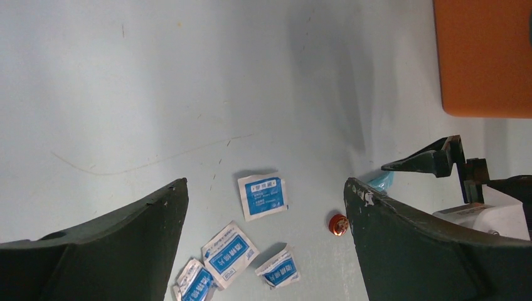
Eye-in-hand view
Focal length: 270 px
distance gripper fingertips→the white-and-blue pack at (x=263, y=188)?
1: 5.2 inches
2: 8.5 inches
3: 3.1 inches
4: 13.9 inches
1
How far must the jaws travel forward to reach the level of the packet at (x=280, y=273)?
0.3 inches
Side offset from my fingertips to the packet at (x=280, y=273)?
right by 0.6 inches
